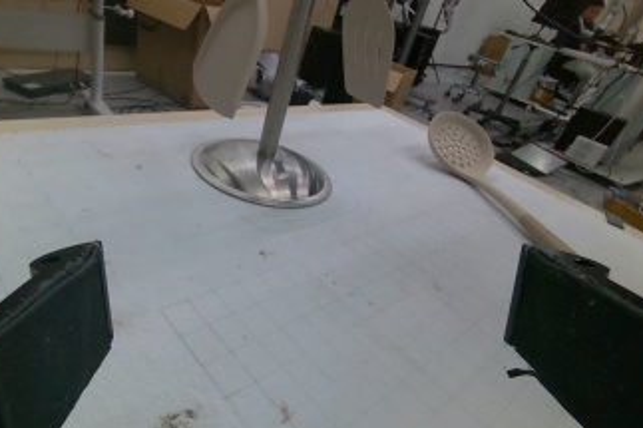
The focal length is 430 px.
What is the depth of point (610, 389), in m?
0.072
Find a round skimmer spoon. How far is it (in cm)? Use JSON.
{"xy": [458, 140], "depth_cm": 59.8}
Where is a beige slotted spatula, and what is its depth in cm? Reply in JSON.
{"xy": [369, 34], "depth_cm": 33.7}
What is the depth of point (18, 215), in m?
0.310
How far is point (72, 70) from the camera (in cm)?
216.4
